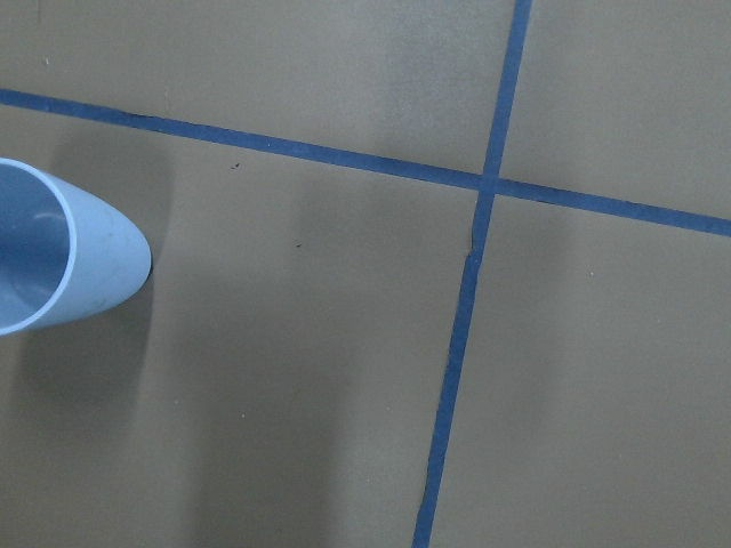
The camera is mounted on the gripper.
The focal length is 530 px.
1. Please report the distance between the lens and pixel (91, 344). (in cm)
about 33.6 cm
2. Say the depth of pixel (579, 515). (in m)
about 0.323 m
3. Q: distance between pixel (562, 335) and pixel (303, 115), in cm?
about 21.3 cm
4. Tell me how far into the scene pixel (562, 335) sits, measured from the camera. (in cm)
about 32.7 cm
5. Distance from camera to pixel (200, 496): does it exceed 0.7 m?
no
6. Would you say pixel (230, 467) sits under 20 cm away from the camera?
no
